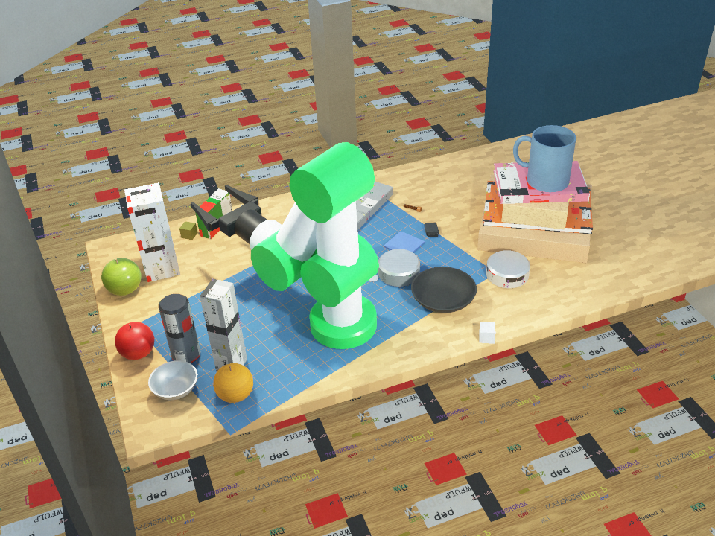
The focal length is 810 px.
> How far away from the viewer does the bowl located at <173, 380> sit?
1.44 m.
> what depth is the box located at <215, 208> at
1.74 m.
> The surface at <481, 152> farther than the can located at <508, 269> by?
0.39 m.
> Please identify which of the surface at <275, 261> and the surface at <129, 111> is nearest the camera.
The surface at <275, 261>.
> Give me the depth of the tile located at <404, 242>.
1.72 m.
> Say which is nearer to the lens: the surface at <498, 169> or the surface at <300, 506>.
The surface at <498, 169>.
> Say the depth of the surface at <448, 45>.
4.33 m.
